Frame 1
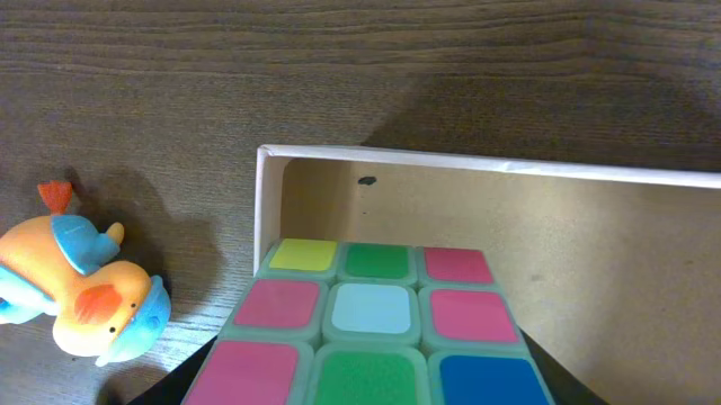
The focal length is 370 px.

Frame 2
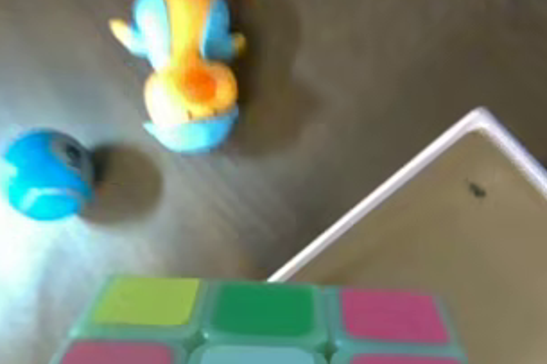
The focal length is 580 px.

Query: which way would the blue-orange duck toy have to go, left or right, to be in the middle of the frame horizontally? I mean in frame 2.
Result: right
